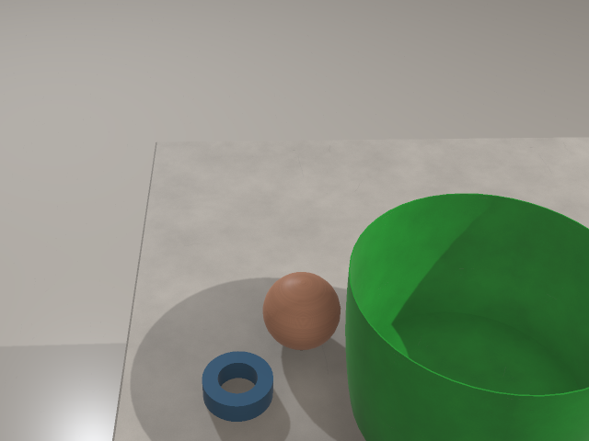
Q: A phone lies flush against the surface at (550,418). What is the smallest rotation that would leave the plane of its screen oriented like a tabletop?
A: 89 deg
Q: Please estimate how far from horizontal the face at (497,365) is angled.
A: 0 deg
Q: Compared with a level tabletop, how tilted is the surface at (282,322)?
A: 70 deg
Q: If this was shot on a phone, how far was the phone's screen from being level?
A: 52 deg
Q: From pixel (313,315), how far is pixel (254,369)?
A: 0.065 metres
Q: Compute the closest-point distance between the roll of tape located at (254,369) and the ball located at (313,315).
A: 0.021 metres
